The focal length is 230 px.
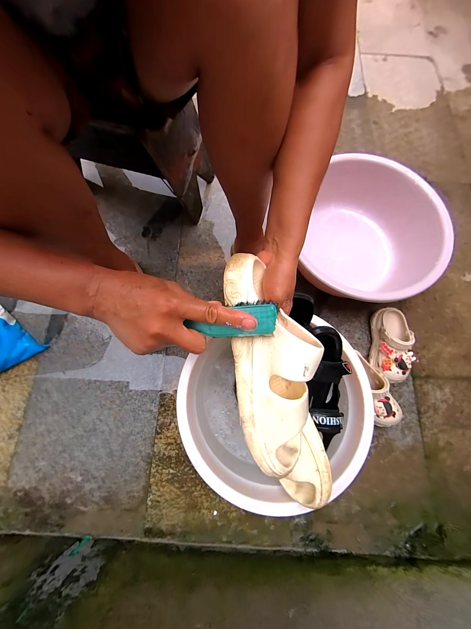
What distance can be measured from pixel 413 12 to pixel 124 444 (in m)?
1.712

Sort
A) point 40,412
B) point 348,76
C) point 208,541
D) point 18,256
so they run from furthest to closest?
point 40,412 → point 208,541 → point 348,76 → point 18,256

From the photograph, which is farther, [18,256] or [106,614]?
[106,614]

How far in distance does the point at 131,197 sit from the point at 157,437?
0.659 metres

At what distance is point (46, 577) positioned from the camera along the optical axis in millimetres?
359

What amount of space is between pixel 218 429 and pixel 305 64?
575 millimetres

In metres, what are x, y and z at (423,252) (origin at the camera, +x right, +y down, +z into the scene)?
(0.447, -0.146, 0.534)

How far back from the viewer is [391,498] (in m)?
0.471

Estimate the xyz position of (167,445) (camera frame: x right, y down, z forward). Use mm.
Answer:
(-149, 287, 495)

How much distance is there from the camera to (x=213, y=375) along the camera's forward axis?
1.674ft

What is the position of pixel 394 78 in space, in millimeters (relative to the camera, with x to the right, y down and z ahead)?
(540, -799, 763)

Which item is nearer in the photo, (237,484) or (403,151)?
(237,484)

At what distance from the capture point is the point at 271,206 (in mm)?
329

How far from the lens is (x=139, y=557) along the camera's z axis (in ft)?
1.337

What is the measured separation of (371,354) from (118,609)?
2.078ft

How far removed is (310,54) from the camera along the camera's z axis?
236 mm

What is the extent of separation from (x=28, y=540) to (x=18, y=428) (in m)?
0.210

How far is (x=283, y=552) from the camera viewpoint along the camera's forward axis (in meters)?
0.428

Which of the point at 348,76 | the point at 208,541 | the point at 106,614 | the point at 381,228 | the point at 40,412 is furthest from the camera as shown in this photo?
the point at 381,228

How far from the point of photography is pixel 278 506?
363 mm

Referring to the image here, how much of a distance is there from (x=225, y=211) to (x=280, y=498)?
0.679m

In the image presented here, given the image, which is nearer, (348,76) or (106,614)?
(348,76)

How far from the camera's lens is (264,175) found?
34.1 centimetres
